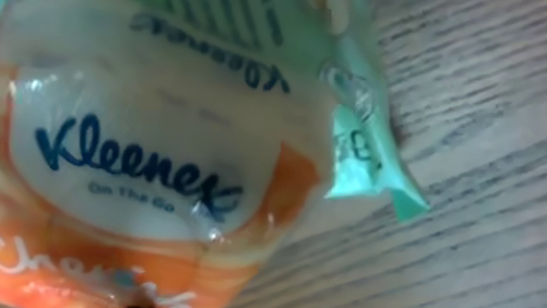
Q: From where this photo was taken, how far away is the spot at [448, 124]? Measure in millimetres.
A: 117
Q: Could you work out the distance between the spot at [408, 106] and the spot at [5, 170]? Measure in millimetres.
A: 86
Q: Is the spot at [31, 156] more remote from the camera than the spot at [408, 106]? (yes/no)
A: No
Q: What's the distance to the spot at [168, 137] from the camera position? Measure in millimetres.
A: 70
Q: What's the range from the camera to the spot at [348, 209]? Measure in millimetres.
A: 134
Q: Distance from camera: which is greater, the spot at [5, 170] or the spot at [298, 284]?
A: spot at [298, 284]
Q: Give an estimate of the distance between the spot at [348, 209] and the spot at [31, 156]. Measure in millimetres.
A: 87
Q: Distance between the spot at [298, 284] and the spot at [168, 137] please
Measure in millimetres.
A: 97
